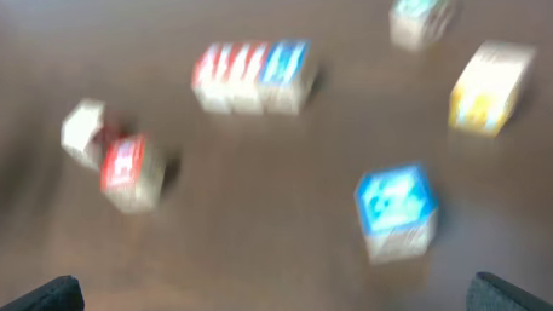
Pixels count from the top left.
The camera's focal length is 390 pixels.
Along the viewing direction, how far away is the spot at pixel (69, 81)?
442 millimetres
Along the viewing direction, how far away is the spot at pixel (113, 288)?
243 millimetres
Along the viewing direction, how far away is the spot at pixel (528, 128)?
239 millimetres
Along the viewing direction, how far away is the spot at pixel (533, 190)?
213 millimetres
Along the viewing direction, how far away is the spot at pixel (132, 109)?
369 millimetres
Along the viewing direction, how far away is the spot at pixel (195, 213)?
264 millimetres
